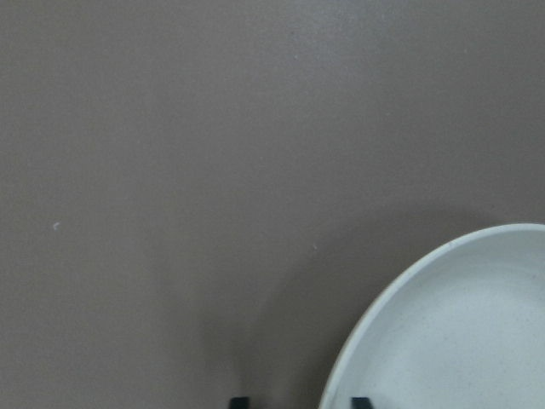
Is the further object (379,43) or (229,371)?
(379,43)

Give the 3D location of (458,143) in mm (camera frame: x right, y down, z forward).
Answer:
(94, -32, 200)

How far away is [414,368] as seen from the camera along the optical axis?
0.567 ft

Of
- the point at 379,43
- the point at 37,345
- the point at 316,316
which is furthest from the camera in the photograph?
the point at 379,43

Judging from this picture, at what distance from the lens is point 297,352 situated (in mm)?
169

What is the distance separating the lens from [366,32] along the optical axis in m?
0.194

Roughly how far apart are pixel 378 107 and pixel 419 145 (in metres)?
0.027

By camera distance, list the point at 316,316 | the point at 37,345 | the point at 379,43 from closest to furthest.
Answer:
the point at 37,345, the point at 316,316, the point at 379,43

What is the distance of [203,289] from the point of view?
16.3 cm

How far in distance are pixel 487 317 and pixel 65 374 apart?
18.2 cm

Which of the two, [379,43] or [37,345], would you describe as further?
[379,43]

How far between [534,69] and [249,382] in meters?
0.220

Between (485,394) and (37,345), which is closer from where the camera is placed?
(37,345)

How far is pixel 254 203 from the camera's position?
172 mm

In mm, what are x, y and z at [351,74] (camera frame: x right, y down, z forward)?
(37, -63, 189)

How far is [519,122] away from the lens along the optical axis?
0.690ft

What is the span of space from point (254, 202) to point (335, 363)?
0.257 ft

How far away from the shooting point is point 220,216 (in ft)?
0.549

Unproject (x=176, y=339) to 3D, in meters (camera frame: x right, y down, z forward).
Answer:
(-0.038, 0.053, 0.158)

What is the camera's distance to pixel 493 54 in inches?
8.32

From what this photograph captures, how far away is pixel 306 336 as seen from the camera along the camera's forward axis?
171mm

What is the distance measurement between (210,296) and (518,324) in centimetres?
14.6

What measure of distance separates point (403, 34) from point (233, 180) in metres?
0.115
